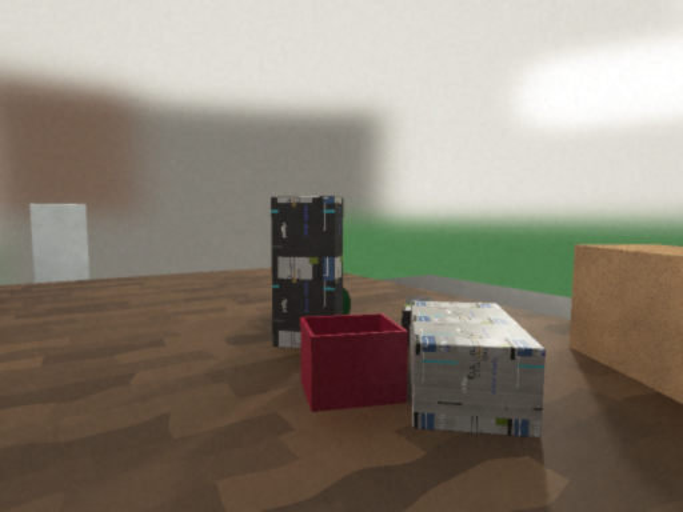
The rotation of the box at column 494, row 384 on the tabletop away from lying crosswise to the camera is 82°.
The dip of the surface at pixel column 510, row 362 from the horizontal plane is 90°.
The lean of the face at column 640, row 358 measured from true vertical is 0°.
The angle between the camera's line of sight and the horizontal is 5°.
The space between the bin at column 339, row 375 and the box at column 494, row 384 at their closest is 4 mm.
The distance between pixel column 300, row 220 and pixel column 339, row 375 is 194 mm.
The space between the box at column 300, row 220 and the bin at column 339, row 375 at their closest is 76 mm.
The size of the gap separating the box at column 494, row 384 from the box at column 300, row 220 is 82 mm.
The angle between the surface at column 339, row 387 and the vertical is 0°.
